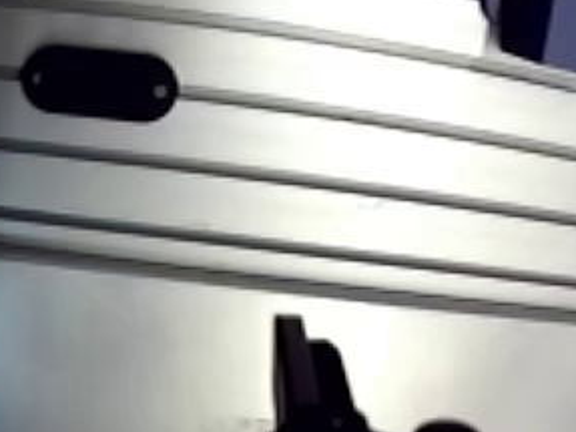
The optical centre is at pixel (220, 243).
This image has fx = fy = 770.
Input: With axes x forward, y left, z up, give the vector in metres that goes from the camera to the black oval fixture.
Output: (0.487, 0.069, 0.102)
